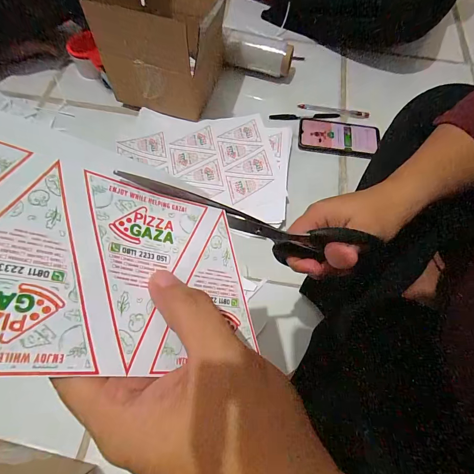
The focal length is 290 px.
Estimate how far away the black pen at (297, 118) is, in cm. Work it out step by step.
Edges: (268, 118), (339, 115)
Actual span across the view: about 14.8 cm
Span in pixels = sqrt((339 - 268)^2 + (118 - 115)^2) = 71 px
Distance from the camera = focal length * actual span / span in pixels = 290 * 14.8 / 71 = 60.5 cm
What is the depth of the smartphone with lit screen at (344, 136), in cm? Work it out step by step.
Edges: (298, 133), (378, 144)
Actual span across the view: about 16.4 cm
Span in pixels = sqrt((378 - 298)^2 + (144 - 133)^2) = 81 px
Distance from the camera = focal length * actual span / span in pixels = 290 * 16.4 / 81 = 58.7 cm
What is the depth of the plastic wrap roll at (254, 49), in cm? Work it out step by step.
Edges: (223, 46), (291, 62)
Actual span across the view: about 15.3 cm
Span in pixels = sqrt((291 - 223)^2 + (62 - 46)^2) = 70 px
Distance from the camera = focal length * actual span / span in pixels = 290 * 15.3 / 70 = 63.4 cm
